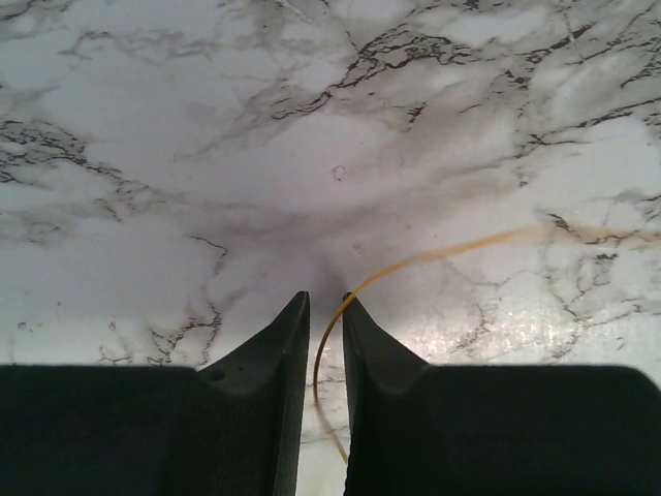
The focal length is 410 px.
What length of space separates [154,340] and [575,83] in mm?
178

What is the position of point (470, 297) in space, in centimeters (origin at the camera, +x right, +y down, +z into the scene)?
(5.2, 1.8, 14.9)

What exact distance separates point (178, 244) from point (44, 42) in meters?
0.080

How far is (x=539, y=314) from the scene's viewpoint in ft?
0.489

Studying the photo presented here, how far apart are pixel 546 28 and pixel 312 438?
0.172m

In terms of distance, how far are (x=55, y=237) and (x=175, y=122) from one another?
0.218 ft

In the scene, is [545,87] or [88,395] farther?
[545,87]

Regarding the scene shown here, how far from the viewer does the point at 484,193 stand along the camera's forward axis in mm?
139

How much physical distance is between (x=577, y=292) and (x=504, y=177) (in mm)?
52

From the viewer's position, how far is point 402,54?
0.129 m

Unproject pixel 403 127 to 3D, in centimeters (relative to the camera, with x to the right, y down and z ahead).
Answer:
(2.4, -4.1, 13.5)

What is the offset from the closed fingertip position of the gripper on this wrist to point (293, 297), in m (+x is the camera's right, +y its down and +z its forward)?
(-0.007, 0.000, 0.004)

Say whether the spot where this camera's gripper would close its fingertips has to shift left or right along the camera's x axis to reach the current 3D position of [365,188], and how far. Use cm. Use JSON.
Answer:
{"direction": "right", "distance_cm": 1.8}

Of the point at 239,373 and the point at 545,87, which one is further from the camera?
the point at 545,87

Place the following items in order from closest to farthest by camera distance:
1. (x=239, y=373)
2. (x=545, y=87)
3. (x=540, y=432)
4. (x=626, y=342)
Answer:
1. (x=540, y=432)
2. (x=239, y=373)
3. (x=545, y=87)
4. (x=626, y=342)

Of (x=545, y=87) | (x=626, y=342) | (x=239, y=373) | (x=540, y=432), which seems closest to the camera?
(x=540, y=432)

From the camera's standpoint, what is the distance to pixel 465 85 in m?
0.131

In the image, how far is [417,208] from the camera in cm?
14.2

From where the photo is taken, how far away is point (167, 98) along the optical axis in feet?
0.451

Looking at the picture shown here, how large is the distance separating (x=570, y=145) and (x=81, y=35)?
167mm

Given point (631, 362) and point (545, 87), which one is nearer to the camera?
point (545, 87)

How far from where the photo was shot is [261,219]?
0.481ft

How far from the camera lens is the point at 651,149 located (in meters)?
0.132

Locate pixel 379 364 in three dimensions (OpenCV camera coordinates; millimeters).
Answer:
(10, 23, 82)

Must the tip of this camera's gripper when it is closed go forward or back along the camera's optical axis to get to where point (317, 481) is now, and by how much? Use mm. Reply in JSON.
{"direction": "forward", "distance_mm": 25}

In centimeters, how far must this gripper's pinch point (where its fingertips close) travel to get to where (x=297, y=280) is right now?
0.9

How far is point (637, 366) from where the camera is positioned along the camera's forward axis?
0.152 metres
